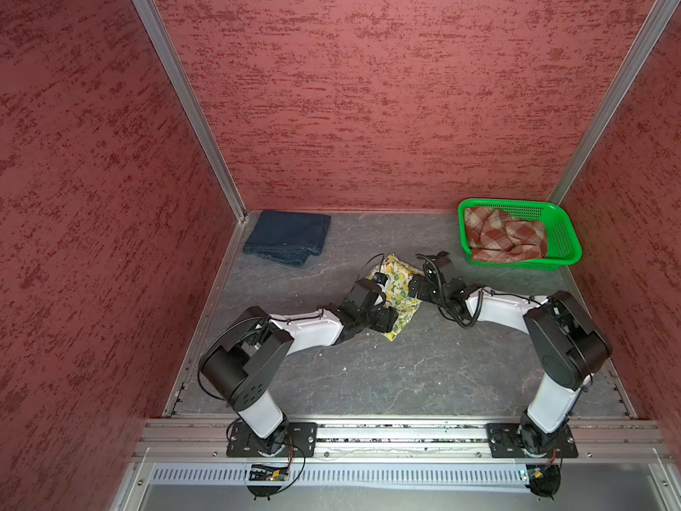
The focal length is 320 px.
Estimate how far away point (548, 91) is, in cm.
91.2
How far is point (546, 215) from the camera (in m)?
1.155
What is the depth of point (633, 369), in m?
0.851
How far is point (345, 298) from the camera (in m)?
0.737
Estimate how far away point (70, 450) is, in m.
0.580
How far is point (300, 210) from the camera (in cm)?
123.8
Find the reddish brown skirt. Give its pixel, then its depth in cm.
(492, 236), 111.2 cm
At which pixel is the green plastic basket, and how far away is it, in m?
(563, 245), 1.086 m
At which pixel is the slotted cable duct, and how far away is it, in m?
(161, 474), 0.712 m
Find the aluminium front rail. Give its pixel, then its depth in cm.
(168, 435), 134.8 cm
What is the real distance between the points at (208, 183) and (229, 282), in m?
0.332
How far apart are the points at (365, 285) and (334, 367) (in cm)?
29.2
